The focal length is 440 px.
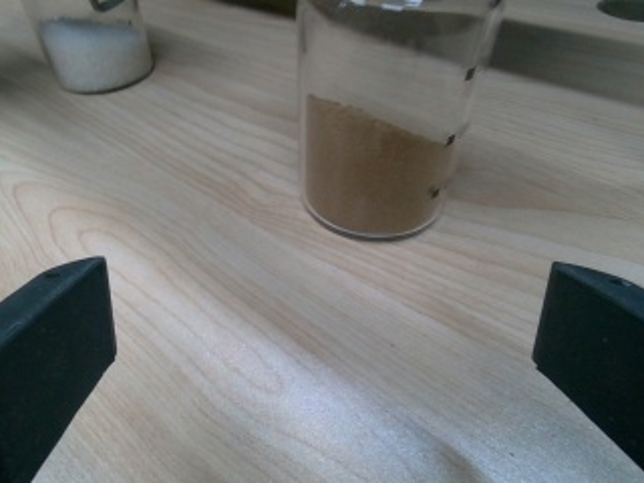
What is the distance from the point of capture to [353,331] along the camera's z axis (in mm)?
115

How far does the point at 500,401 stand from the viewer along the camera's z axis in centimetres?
10.4

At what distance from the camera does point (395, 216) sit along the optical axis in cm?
13.2

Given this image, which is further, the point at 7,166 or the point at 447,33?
the point at 7,166

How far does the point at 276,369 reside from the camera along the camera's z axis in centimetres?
10.7

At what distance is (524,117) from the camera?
0.625 ft

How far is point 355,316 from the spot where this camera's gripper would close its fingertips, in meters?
0.02

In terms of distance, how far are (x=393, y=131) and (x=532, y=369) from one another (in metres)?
0.07

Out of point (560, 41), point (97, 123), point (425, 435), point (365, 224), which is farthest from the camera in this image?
point (560, 41)

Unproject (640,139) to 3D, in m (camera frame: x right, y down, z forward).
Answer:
(0.123, -0.039, 0.180)

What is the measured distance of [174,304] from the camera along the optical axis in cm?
11.8

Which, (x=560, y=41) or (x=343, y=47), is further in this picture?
(x=560, y=41)

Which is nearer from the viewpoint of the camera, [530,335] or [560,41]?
[530,335]

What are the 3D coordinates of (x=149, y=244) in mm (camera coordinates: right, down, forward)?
(-54, 1, 133)

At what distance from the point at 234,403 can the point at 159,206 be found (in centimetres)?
7.6

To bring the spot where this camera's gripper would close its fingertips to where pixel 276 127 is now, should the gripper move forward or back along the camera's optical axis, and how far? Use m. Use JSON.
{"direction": "forward", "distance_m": 0.067}

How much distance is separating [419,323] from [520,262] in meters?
0.04

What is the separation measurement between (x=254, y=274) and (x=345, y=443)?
53 mm

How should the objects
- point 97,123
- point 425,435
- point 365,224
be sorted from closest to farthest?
point 425,435 → point 365,224 → point 97,123

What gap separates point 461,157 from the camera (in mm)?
169

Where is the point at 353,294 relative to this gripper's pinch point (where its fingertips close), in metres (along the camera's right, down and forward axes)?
(0.010, 0.006, 0.011)

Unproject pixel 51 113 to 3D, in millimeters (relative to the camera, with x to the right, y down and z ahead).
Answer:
(-122, -58, 186)

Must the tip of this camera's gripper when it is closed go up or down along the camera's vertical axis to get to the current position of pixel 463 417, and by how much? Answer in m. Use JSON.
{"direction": "down", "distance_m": 0.031}

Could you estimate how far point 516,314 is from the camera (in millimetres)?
121

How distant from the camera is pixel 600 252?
0.453 ft

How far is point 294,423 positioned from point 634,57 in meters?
0.25

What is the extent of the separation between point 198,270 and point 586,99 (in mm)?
184
